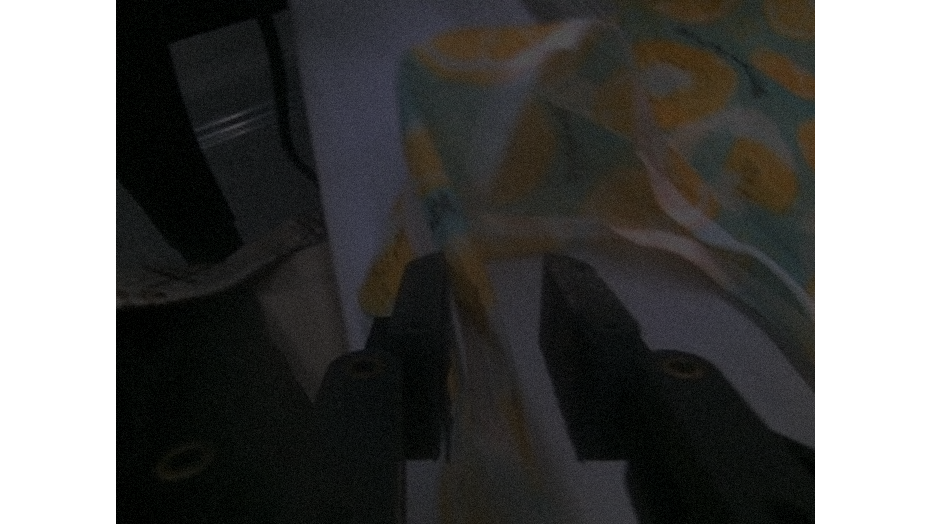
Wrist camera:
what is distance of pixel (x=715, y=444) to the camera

around 2.1 inches

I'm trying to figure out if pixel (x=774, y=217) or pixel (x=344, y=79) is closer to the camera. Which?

pixel (x=774, y=217)

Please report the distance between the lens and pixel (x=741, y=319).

around 5.7 inches

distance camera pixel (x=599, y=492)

around 5.1 inches

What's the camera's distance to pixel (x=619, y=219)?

around 6.2 inches

